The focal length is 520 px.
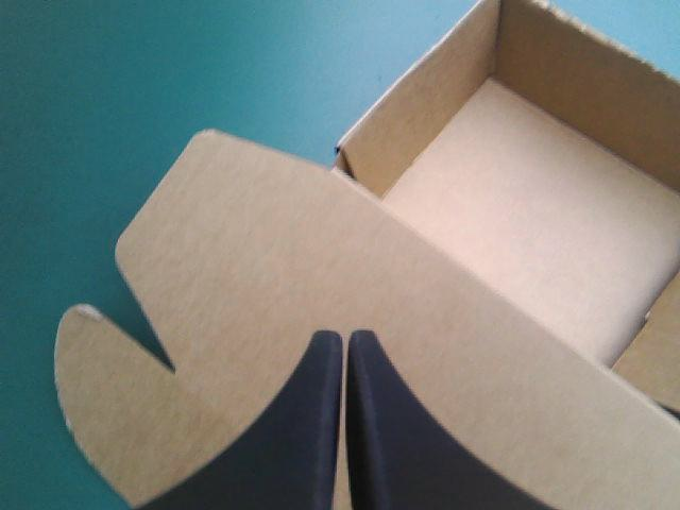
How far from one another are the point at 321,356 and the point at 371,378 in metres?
0.013

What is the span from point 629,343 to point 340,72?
0.326m

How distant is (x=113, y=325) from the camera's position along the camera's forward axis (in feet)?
1.351

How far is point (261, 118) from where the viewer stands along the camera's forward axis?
0.470m

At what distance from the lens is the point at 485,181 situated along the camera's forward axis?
44.1cm

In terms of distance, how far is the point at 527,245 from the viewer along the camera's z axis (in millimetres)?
421

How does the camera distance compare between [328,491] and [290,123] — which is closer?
[328,491]

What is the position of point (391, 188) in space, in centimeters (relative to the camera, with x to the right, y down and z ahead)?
(4.5, -3.5, 44.3)

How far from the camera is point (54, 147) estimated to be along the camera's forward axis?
46.9 cm

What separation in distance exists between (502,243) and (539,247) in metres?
0.029

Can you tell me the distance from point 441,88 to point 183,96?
0.234m

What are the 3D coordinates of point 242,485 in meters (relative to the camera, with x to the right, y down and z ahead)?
(-0.011, 0.030, 0.063)

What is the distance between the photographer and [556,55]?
0.400m

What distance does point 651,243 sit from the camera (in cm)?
41.7

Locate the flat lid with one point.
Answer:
(266, 255)

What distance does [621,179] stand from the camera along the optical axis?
0.437m
